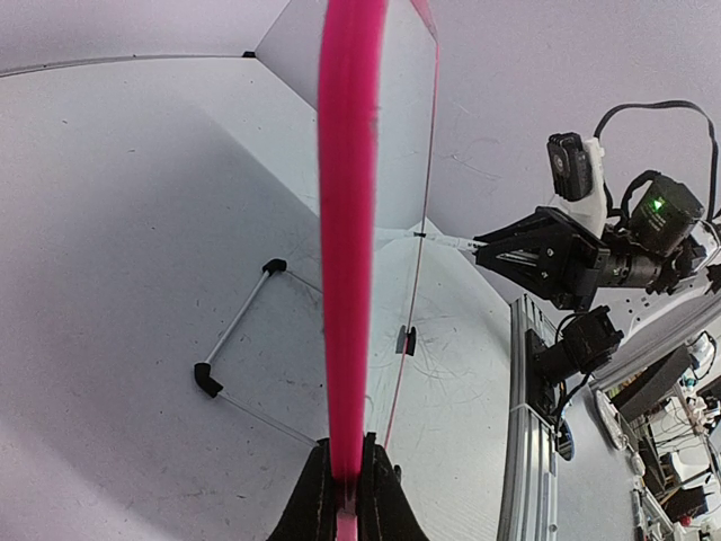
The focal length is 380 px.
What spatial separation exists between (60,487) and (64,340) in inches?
3.59

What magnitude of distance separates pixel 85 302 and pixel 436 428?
33.7cm

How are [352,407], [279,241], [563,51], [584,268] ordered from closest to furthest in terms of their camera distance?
[352,407] < [584,268] < [279,241] < [563,51]

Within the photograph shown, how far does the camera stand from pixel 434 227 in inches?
28.62

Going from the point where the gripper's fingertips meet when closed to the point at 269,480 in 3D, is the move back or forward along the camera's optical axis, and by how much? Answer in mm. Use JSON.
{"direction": "forward", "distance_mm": 133}

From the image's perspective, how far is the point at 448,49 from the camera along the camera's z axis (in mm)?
584

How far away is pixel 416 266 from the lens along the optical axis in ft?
1.804

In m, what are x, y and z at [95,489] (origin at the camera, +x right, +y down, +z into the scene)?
(-0.141, 0.124, 0.153)

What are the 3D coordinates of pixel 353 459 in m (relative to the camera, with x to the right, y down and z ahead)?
(0.000, 0.040, 0.072)

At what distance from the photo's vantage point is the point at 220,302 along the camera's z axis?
294 millimetres

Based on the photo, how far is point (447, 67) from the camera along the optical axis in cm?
59.9

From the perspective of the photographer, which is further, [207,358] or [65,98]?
[65,98]

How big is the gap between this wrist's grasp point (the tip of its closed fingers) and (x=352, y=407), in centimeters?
4.2

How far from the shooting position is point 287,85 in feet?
2.316

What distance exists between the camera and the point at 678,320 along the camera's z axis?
1.982 ft

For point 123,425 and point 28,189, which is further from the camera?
point 28,189

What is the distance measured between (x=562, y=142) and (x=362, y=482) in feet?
0.948

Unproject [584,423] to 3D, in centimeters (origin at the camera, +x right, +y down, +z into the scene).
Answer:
(45.8, 31.4, 61.4)

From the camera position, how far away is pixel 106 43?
380mm

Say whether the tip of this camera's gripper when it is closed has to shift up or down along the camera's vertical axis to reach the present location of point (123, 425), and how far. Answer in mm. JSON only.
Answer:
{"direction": "down", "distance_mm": 45}

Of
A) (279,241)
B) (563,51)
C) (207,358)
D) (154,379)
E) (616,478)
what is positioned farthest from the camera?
(616,478)

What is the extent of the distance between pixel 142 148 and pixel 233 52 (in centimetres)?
43.4

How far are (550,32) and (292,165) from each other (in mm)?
490

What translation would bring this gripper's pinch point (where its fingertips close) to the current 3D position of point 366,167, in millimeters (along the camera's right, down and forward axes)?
(2, -63, -50)

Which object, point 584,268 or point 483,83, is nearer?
point 584,268

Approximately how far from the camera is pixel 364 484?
0.074 metres

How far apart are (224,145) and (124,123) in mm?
126
